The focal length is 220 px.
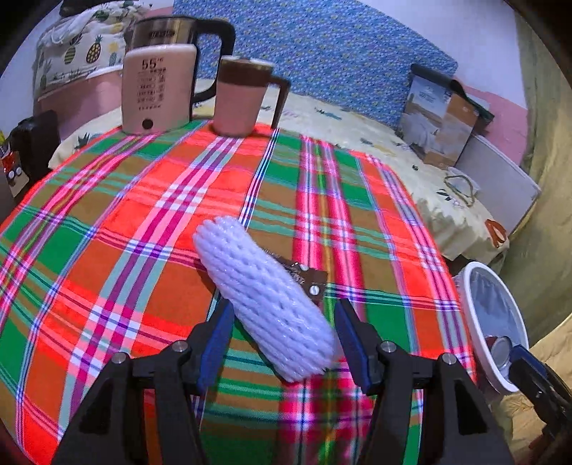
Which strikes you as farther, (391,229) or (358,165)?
(358,165)

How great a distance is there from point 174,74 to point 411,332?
0.455 meters

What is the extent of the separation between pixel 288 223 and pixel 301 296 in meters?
0.102

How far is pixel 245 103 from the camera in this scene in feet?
0.935

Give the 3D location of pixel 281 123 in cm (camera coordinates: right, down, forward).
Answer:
(-0.3, -43.0, 68.1)

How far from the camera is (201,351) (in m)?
0.075

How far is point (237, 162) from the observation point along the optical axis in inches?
10.39

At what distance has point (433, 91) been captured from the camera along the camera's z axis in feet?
2.589

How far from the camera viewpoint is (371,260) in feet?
0.667

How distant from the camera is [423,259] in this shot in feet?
0.755

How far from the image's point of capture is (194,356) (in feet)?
0.237

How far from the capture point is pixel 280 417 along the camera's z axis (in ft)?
0.323

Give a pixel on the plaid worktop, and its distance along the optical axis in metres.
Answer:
[107, 229], 0.148 metres

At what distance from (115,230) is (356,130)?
108.9cm

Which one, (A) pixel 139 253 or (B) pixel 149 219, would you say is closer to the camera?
(A) pixel 139 253

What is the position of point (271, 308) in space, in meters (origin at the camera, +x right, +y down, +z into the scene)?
(-0.006, 0.032, 0.115)

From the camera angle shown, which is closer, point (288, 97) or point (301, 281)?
point (301, 281)
